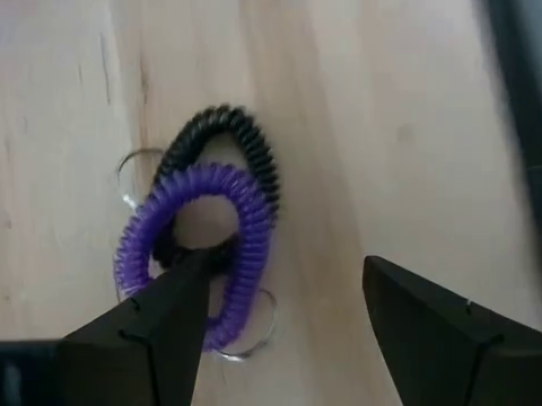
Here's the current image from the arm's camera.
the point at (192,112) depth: 0.125 m
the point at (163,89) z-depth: 0.124 m
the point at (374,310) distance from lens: 0.099 m
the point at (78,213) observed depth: 0.116 m
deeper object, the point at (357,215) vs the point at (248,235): the point at (357,215)
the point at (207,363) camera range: 0.117 m
